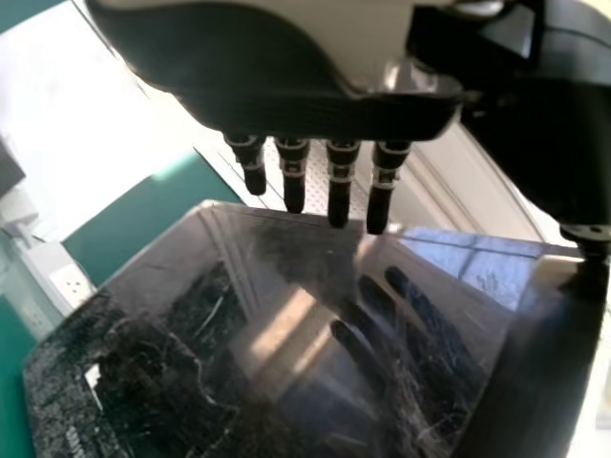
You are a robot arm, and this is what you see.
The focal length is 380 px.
Input: Relative to the camera, is the surface at (272, 349) farther off than the surface at (440, 377)?
A) No
B) Yes
Output: B)
Input: Relative to the camera, is the surface at (203, 260) farther off than the surface at (334, 306)?
A) No
B) Yes
Output: B)
Input: Relative to the camera, is the surface at (417, 419) farther off than the surface at (225, 266)?
A) No
B) Yes
Output: A)
Input: What's the camera depth reading for the surface at (190, 396)?
A) 16.2 inches
B) 7.1 inches
C) 10.7 inches
Output: B)
Input: Straight-line distance, the surface at (440, 377) to the surface at (417, 419)?
Output: 0.8 inches
